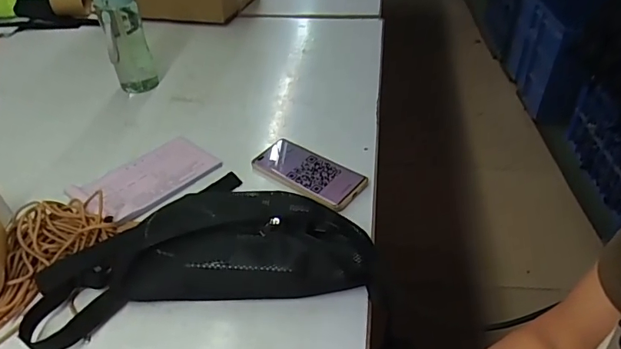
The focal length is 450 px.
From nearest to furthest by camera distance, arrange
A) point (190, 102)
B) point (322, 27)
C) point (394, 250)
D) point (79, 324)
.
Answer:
point (79, 324) < point (190, 102) < point (322, 27) < point (394, 250)

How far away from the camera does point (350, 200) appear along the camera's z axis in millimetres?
605

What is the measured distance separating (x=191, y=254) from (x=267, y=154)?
0.756 feet

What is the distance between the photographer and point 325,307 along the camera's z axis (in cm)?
48.8

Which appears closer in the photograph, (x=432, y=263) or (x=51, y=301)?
(x=51, y=301)

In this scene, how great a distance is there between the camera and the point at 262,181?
681 mm

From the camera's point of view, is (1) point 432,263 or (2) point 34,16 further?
(1) point 432,263

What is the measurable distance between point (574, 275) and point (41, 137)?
2.11m

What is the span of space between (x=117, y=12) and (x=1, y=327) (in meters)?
0.51

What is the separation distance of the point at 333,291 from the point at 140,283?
0.21 meters

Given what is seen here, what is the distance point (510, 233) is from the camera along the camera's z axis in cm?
206.2

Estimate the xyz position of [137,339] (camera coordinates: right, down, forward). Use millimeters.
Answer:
(-179, 170, 464)

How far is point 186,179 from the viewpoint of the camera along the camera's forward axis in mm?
648

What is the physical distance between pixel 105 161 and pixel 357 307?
0.53 metres

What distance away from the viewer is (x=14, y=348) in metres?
0.46

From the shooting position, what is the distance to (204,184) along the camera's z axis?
635 mm

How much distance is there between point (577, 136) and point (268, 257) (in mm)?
1698

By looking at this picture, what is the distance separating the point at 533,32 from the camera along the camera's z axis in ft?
6.53

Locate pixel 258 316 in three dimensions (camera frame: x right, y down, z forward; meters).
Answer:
(-0.056, 0.152, 0.483)

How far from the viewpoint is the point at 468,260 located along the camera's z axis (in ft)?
6.58

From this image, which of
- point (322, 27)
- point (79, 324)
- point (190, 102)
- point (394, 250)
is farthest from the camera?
point (394, 250)

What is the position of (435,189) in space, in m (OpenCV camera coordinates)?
(0.561, 0.067, 2.022)

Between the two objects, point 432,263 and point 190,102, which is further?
point 432,263
